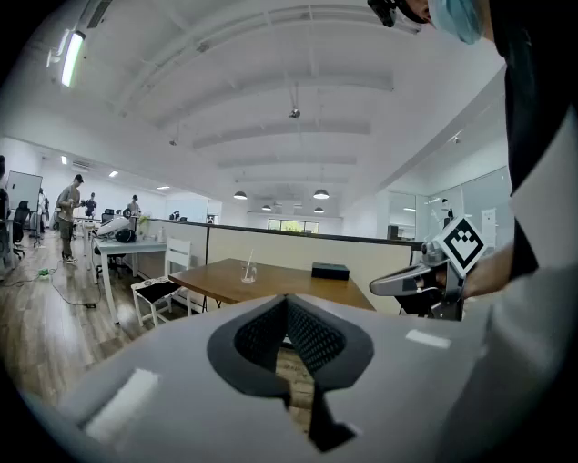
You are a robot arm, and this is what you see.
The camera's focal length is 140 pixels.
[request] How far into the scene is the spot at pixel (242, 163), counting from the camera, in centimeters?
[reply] Maybe 470.0cm.
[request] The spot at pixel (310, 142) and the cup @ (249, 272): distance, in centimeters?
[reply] It comes to 403.9cm.
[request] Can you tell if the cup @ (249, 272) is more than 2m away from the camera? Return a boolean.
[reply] False
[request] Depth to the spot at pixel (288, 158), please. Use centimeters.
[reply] I'd estimate 433.0cm.
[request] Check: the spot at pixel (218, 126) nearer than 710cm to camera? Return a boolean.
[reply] True
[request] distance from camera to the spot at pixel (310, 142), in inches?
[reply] The depth is 138.2in.
